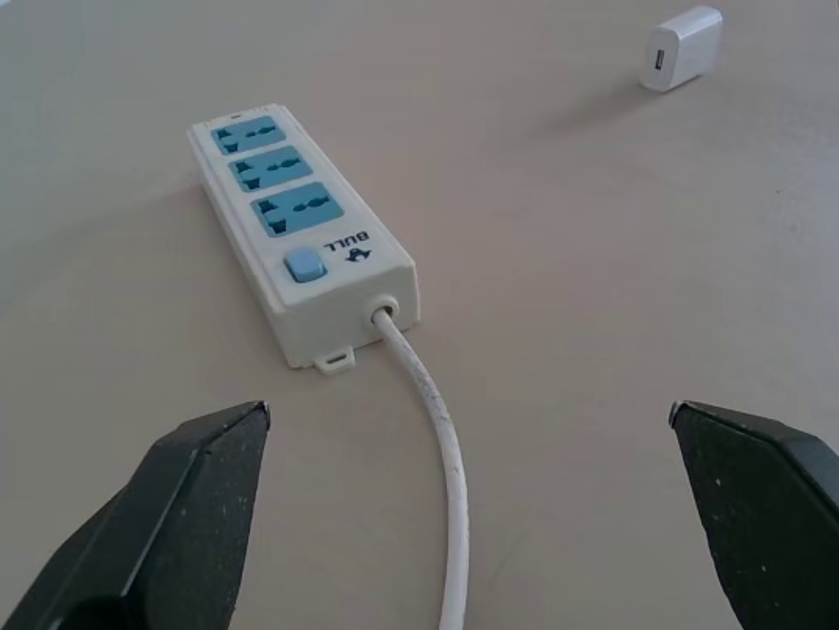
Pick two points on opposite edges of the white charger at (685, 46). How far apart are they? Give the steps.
True size ≈ 5.4 cm
Edge pixels: (643, 67), (720, 30)
Size in pixels = √((720 - 643)² + (67 - 30)²) = 85 px
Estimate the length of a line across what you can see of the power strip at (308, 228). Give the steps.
True size ≈ 5.6 cm
Edge pixels: (241, 261), (365, 202)
Size in pixels = √((365 - 241)² + (261 - 202)²) = 137 px
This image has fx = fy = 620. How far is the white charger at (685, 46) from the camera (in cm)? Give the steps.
Depth = focal length × true size / size in pixels = 620 × 5.4 / 85 = 39.4 cm
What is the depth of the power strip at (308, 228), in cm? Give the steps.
Depth = focal length × true size / size in pixels = 620 × 5.6 / 137 = 25.3 cm
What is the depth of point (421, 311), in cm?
26.5
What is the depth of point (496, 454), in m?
0.209
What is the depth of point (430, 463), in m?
0.208
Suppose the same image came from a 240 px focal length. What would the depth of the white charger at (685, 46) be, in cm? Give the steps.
Depth = focal length × true size / size in pixels = 240 × 5.4 / 85 = 15.2 cm
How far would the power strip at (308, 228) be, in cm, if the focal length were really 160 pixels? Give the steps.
Depth = focal length × true size / size in pixels = 160 × 5.6 / 137 = 6.5 cm
